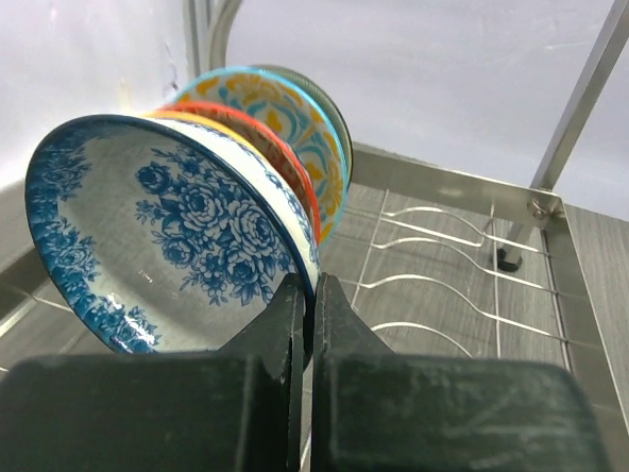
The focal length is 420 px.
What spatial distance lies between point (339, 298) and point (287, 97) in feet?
0.467

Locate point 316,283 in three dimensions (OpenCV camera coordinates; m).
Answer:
(0.000, 0.014, 0.128)

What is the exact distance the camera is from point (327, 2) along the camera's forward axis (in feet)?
1.588

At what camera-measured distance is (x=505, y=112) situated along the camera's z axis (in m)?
0.469

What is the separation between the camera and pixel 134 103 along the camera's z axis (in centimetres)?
50.7

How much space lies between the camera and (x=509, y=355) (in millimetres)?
274

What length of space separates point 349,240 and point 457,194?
0.095 m

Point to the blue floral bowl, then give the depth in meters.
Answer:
[176, 235], 0.173 meters

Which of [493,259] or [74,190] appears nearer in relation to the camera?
[74,190]

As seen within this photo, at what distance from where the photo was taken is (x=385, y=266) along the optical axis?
1.090ft

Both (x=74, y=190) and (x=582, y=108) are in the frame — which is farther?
(x=582, y=108)

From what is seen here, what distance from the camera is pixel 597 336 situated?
0.657ft

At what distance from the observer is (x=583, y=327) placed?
216 mm

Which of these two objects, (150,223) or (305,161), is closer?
(150,223)

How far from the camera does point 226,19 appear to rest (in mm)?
291

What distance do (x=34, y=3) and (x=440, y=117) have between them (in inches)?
16.82

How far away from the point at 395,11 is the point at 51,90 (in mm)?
368

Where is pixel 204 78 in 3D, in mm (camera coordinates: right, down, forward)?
(-63, -90, 236)
